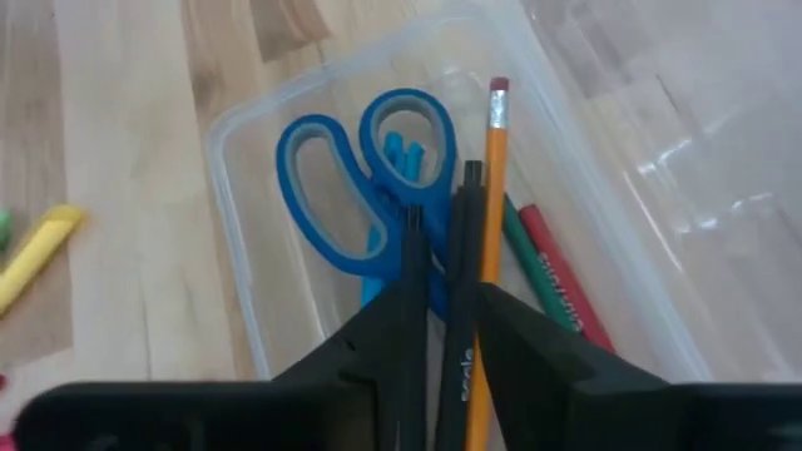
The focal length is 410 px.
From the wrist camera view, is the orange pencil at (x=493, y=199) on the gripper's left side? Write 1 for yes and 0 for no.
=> 0
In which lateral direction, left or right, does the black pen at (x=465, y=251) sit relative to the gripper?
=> Looks like right.
